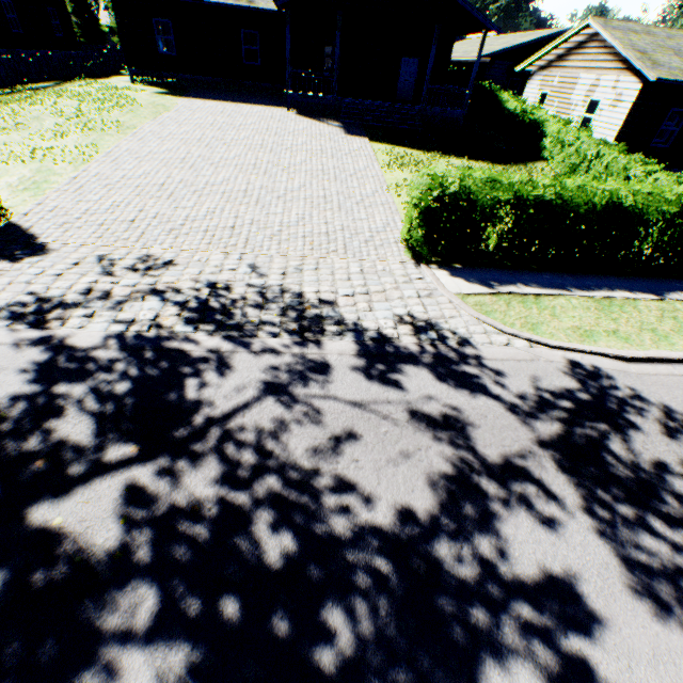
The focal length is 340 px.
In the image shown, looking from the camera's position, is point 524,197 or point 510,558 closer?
point 510,558

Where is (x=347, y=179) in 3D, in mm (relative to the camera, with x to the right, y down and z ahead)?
(214, -5888, 12438)

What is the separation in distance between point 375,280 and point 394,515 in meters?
5.17

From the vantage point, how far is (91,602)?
2.92 metres

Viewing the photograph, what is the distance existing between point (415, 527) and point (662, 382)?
5467 millimetres

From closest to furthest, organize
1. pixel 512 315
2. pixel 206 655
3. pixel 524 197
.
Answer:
1. pixel 206 655
2. pixel 512 315
3. pixel 524 197

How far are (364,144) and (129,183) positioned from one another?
10299mm

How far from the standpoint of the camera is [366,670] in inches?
108

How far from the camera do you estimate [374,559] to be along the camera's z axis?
3.37 meters

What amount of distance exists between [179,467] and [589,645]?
4.32m

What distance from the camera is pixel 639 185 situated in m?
8.82

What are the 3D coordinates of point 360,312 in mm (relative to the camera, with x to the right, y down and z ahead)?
(364, -572, 6660)

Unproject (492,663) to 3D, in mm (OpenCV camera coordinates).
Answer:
(1263, 2690, 2855)

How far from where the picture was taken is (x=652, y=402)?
18.0 feet

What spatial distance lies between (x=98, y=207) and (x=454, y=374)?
9.94m

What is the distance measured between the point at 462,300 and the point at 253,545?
5.94 meters

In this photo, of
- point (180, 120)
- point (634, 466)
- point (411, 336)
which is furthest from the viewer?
point (180, 120)

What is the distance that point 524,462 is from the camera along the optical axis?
4391mm

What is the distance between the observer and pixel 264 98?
20953 mm

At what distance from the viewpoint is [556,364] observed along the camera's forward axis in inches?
237

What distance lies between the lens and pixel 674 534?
385 centimetres

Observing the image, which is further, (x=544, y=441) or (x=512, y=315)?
(x=512, y=315)

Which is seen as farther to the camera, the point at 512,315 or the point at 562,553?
the point at 512,315
